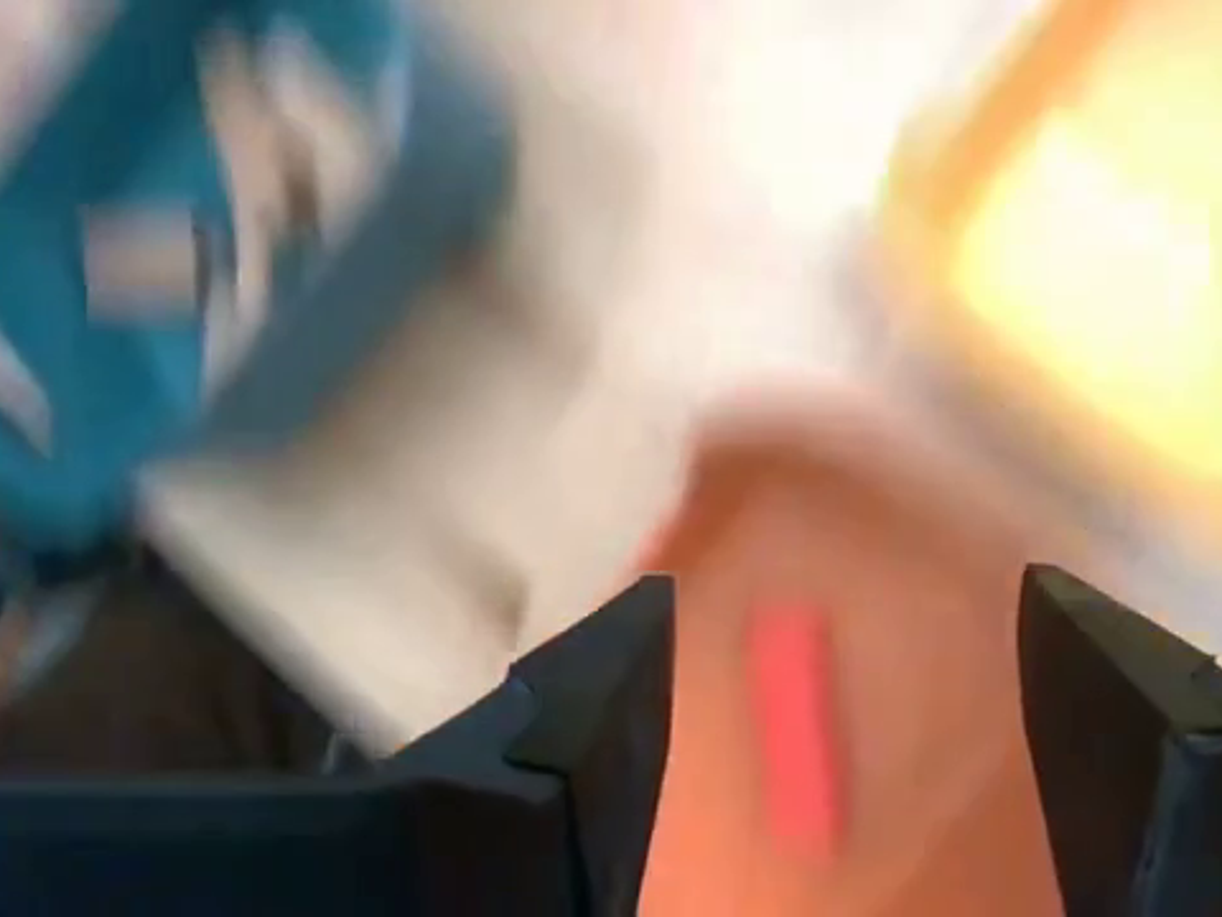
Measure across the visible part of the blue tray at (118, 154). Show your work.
Actual size ≈ 13.7 cm
Edge pixels: (56, 97), (328, 394)
Size in the image = √((328 - 56)² + (394 - 97)²) = 403 px
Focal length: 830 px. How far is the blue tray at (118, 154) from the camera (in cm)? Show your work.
Distance = focal length · actual size / size in the image = 830 · 13.7 / 403 = 28.2 cm
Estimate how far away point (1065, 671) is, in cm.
8.6
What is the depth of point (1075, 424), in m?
0.245
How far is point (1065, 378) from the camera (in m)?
0.246
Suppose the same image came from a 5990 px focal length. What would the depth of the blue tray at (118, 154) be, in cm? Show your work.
Distance = focal length · actual size / size in the image = 5990 · 13.7 / 403 = 203.6 cm
